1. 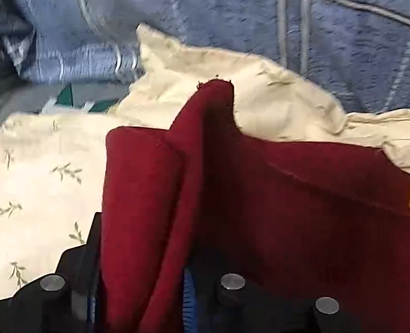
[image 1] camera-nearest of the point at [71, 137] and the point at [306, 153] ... The point at [306, 153].
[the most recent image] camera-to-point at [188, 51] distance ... 19.9 cm.
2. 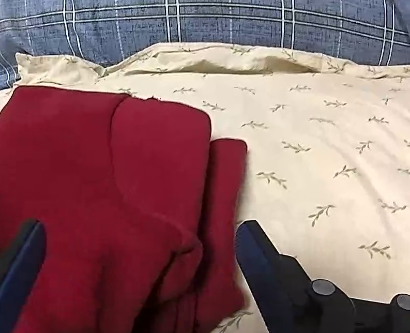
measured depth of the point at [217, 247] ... 18.7 cm.
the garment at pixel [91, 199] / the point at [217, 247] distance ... 8.2 cm.
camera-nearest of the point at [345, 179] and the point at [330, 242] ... The point at [330, 242].
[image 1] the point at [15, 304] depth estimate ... 6.2 cm.
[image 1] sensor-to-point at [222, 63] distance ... 19.8 cm.
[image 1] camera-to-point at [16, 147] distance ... 22.2 cm.
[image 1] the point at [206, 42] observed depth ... 19.6 cm.
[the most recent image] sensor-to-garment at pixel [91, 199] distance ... 18.4 cm.
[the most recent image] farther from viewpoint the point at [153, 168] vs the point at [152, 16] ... The point at [152, 16].
